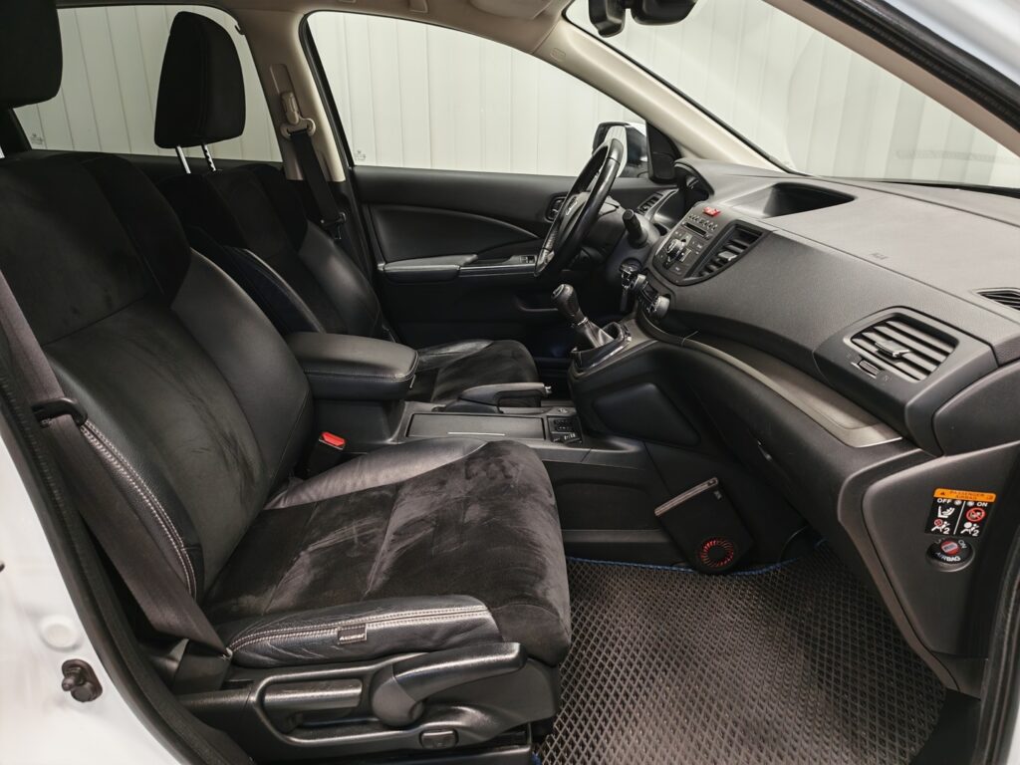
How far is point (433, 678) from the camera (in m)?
0.707
